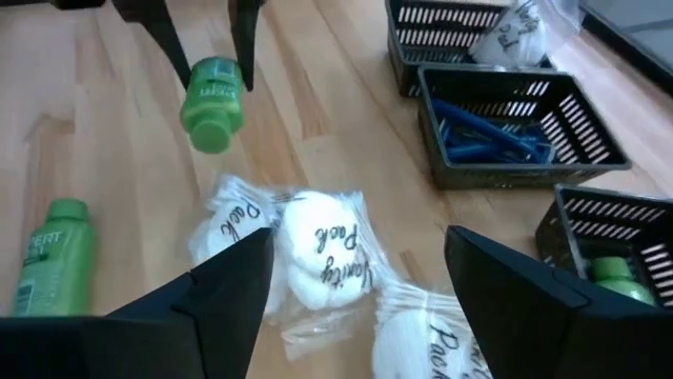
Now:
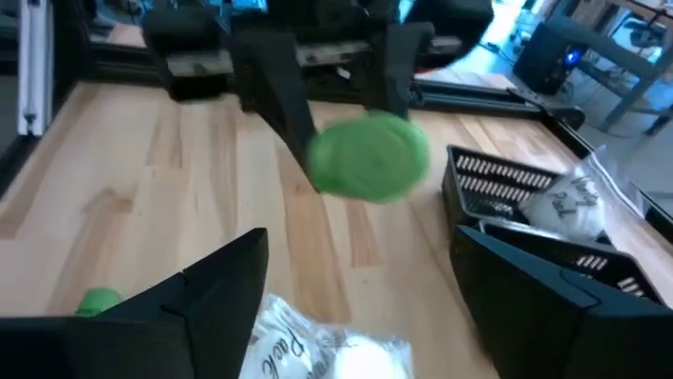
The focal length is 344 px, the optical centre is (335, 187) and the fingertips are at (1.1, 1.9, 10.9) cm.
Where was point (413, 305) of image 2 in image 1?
[366, 162]
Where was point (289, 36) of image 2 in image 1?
out of view
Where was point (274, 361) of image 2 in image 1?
[232, 224]
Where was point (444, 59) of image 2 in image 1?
out of view
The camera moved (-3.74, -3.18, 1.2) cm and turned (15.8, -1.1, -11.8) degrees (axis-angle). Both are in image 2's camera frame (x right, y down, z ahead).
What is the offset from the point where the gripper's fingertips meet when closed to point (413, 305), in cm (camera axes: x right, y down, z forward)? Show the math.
Same point in image 1: (366, 162)
Lens distortion: small
Corrected for the turn = (366, 162) rotated by (-15.8, 1.1, 11.8) degrees = (368, 265)
Parallax in x = 368 - 413 = -45 px
Pixels from centre = 368 - 335 = 33 px
Depth = (focal length * move right - pixels from centre * move ahead) / parallax = (344 * (-3.74) - 33 * 1.2) / (-45) = (-1286.56 - 39.6) / (-45) = -1326.16 / (-45) = 29.5 cm
Right of the camera ≈ 6.8 cm
Down from the camera ≈ 10.3 cm
From the fingertips = (right, down, depth) - fingertips = (6.8, 10.3, 29.5) - (1.1, 1.9, 10.9) = (5.7, 8.4, 18.6) cm
Between the fingers? no
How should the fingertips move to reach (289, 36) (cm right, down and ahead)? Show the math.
Same point in image 1: out of view, so can't triangulate
Depth ≈ 16.1 cm
Right of the camera = (x - centre x) * depth / focal length = (289 - 335) * 16.1 / 344 = -2.2 cm
Down from the camera = (y - centre y) * depth / focal length = (36 - 187) * 16.1 / 344 = -7.1 cm
From the fingertips = (right, down, depth) - fingertips = (-2.2, -7.1, 16.1) - (1.1, 1.9, 10.9) = (-3.3, -9.0, 5.2) cm
Between the fingers? no
